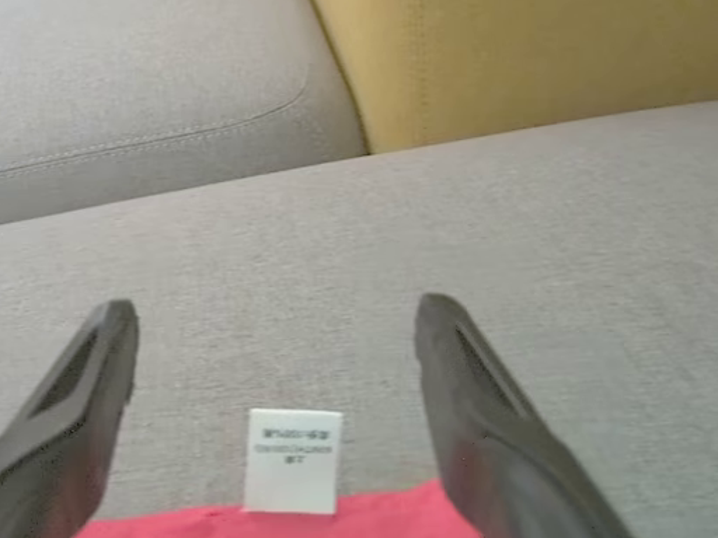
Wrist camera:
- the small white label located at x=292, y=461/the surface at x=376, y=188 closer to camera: small white label located at x=292, y=461
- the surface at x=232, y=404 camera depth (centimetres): 24
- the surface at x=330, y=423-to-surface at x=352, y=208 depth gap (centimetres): 13
